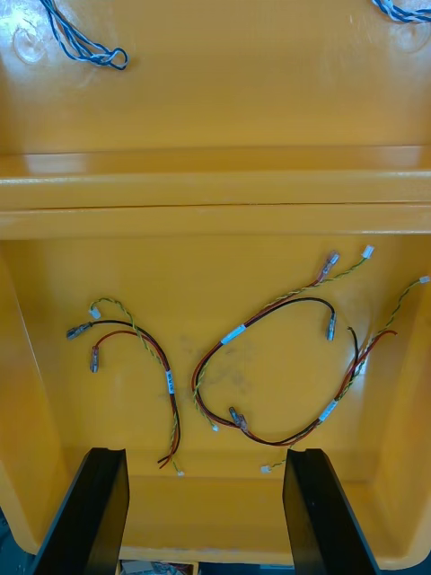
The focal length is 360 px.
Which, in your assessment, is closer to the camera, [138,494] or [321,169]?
[321,169]

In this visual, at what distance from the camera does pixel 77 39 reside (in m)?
0.19

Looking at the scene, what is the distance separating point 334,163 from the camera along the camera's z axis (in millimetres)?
173

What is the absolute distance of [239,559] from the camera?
29.7 centimetres

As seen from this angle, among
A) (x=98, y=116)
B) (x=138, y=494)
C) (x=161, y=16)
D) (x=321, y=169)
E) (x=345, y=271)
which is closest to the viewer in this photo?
(x=321, y=169)

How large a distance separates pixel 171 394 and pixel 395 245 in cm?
20.4

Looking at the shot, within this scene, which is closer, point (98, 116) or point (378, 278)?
point (98, 116)

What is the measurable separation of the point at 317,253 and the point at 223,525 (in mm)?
254

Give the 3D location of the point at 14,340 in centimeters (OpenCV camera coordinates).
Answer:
(-14.6, 4.1, 26.6)

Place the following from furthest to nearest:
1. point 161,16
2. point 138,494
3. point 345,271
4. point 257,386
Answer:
1. point 138,494
2. point 257,386
3. point 345,271
4. point 161,16

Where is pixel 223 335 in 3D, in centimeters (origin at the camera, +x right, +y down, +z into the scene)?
(1.2, 3.7, 27.2)

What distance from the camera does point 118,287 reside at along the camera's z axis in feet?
0.84

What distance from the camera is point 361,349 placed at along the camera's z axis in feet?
0.90

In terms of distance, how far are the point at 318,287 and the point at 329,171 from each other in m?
0.11

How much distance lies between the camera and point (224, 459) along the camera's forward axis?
33.4 cm

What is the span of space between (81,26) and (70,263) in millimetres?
141

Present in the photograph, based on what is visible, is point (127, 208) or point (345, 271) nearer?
point (127, 208)

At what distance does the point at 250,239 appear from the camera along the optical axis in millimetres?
238

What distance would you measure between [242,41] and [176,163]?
0.251 feet

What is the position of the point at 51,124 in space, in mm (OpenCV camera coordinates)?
(-93, -97, 210)

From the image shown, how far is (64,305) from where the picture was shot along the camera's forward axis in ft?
0.87

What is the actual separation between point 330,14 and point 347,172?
0.09 m

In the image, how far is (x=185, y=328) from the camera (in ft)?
0.89
